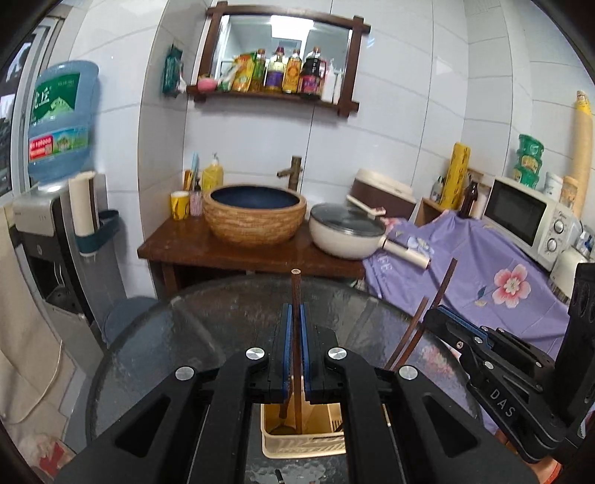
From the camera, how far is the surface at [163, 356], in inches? 13.6
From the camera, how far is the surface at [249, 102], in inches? 33.8
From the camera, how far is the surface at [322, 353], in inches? 3.3
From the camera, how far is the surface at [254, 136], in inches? 37.0
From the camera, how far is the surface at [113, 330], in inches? 23.1
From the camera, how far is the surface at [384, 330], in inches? 19.8
